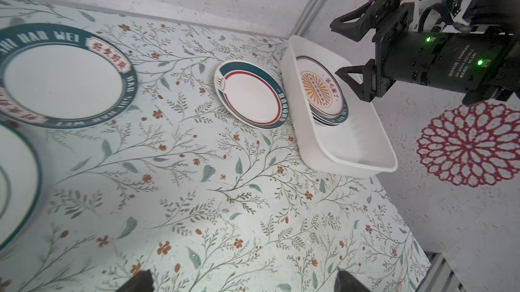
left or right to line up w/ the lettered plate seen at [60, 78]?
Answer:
left
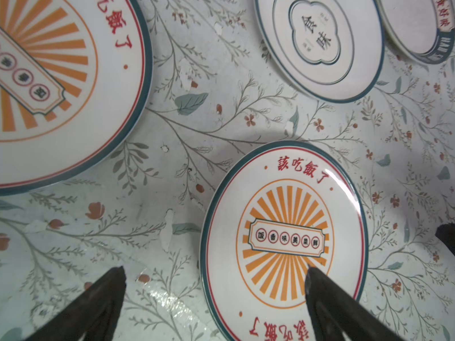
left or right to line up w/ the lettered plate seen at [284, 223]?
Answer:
right
